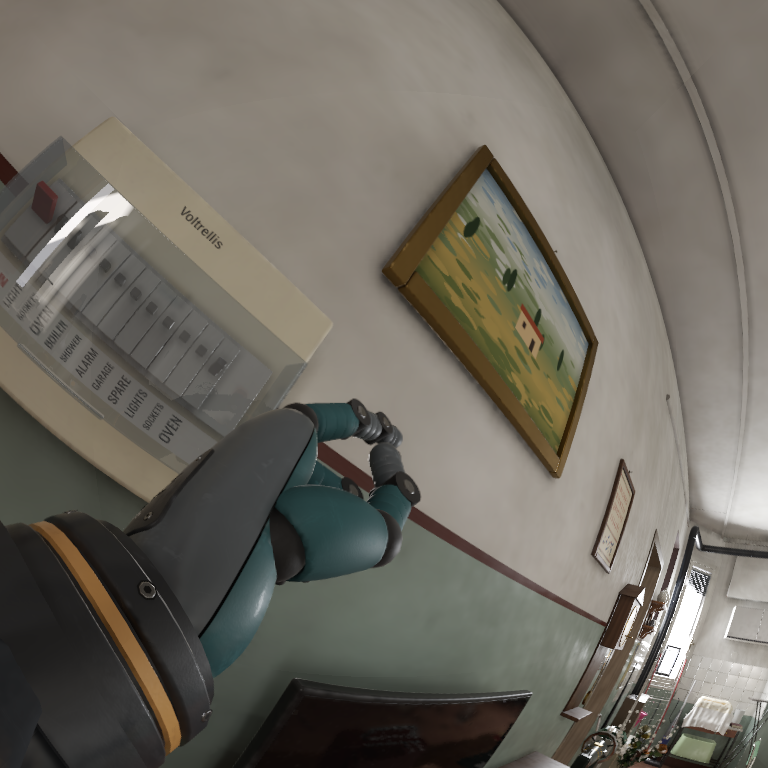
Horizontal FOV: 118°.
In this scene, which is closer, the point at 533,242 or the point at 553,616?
the point at 533,242

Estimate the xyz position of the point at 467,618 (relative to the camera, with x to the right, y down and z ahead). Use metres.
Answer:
(0.162, 0.455, 0.613)

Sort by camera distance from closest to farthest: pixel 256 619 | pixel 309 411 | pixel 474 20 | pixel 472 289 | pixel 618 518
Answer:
1. pixel 256 619
2. pixel 309 411
3. pixel 472 289
4. pixel 474 20
5. pixel 618 518

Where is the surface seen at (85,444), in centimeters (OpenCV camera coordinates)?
(-23.5, 4.8, 22.5)

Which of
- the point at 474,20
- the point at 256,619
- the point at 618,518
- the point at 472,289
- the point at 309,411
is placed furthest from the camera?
the point at 618,518

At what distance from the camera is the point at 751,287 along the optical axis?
46.41 inches

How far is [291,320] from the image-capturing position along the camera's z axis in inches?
13.31

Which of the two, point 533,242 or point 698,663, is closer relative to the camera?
point 533,242

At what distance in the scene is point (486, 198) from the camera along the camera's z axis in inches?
25.27

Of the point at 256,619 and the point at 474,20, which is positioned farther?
the point at 474,20

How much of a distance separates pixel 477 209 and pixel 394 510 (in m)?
0.633

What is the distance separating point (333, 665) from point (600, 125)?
1.908 metres

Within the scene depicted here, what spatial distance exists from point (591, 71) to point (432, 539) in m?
1.681

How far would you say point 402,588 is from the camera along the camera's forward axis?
1.689ft

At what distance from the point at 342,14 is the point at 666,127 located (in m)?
1.344

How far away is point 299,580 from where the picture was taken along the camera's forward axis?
9.3 cm

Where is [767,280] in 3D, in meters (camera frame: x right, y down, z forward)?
(1.883, -0.508, 1.083)

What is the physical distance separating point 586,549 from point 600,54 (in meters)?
1.781

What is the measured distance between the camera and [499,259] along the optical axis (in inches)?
25.81

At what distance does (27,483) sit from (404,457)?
47.1 centimetres

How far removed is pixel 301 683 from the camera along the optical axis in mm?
274

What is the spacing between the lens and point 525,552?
0.730 metres

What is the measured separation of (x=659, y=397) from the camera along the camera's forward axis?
5.170ft
